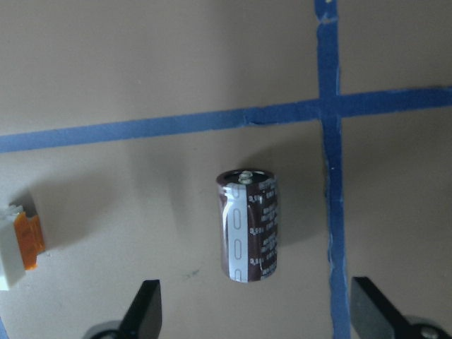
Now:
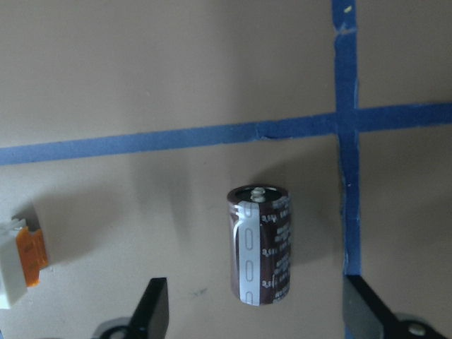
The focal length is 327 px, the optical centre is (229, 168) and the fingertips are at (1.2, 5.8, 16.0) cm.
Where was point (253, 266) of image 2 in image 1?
[242, 245]
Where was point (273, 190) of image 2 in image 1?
[261, 174]
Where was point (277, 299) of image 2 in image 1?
[264, 276]
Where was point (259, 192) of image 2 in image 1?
[247, 175]
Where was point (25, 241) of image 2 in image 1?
[22, 226]
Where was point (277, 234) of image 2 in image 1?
[263, 213]
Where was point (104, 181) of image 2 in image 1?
[98, 168]
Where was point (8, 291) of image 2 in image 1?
[7, 273]
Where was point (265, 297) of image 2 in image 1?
[253, 274]
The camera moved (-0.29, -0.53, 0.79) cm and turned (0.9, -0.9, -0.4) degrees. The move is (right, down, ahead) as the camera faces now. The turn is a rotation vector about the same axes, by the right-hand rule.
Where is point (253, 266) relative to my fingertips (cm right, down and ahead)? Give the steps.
Match in image 1: (242, 245)
Lens distortion: small
Corrected for the turn = (242, 245) rotated by (-0.9, 0.9, 0.4) degrees = (247, 251)
Shift in y = 251 − 266 = -15 px
Pixels from centre = 251 − 168 = 83 px
Depth = (focal length × move down − pixels from centre × move ahead) / shift = (327 × (-0.53) − 83 × 0.79) / (-15) = (-173.31 − 65.57) / (-15) = -238.88 / (-15) = 15.9 cm
Right of the camera = (x − centre x) × depth / focal length = (253 − 229) × 15.9 / 327 = 1.2 cm
Down from the camera = (y − centre y) × depth / focal length = (266 − 168) × 15.9 / 327 = 4.8 cm
Offset = (right, down, depth) − fingertips = (1.2, 4.8, 15.9) − (1.2, 5.8, 16.0) = (0.0, -1.0, -0.1) cm
Would the fingertips close on that exact spot? maybe
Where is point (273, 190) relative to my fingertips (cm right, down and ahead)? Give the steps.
Match in image 1: (261, 174)
Lens distortion: small
Corrected for the turn = (261, 174) rotated by (-0.9, 0.9, 0.4) degrees = (266, 179)
Shift in y = 179 − 190 = -11 px
Pixels from centre = 179 − 168 = 11 px
Depth = (focal length × move down − pixels from centre × move ahead) / shift = (327 × (-0.53) − 11 × 0.79) / (-11) = (-173.31 − 8.69) / (-11) = -182 / (-11) = 16.5 cm
Right of the camera = (x − centre x) × depth / focal length = (273 − 229) × 16.5 / 327 = 2.2 cm
Down from the camera = (y − centre y) × depth / focal length = (190 − 168) × 16.5 / 327 = 1.1 cm
Offset = (right, down, depth) − fingertips = (2.2, 1.1, 16.5) − (1.2, 5.8, 16.0) = (1.0, -4.7, 0.5) cm
Would the fingertips close on that exact spot? no
